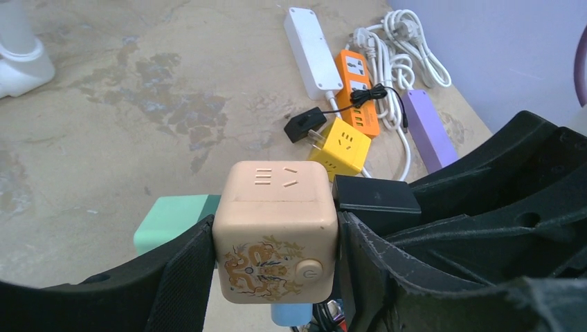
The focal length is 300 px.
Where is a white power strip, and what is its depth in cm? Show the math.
Position in the image: (320, 77)
Edges: (295, 57), (328, 45)
Span in the image = sqrt((328 - 295)^2 + (57 - 45)^2) = 35 px
Real span ≈ 5.6 cm
Distance = focal length * real span / span in the image = 300 * 5.6 / 35 = 48.0 cm
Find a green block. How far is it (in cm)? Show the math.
Position in the image: (178, 211)
Edges: (133, 238), (204, 195)
Span in the image = sqrt((204 - 133)^2 + (238 - 195)^2) = 83 px
Real span ≈ 3.9 cm
Distance = focal length * real span / span in the image = 300 * 3.9 / 83 = 14.1 cm
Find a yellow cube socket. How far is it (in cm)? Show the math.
Position in the image: (339, 152)
Edges: (322, 141), (362, 167)
Span in the image = sqrt((362 - 322)^2 + (167 - 141)^2) = 48 px
Real span ≈ 6.3 cm
Distance = focal length * real span / span in the image = 300 * 6.3 / 48 = 39.4 cm
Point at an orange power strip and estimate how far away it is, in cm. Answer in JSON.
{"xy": [359, 117], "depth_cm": 44.8}
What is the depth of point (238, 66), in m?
0.433
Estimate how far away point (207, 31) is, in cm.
43.5
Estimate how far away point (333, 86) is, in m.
0.449
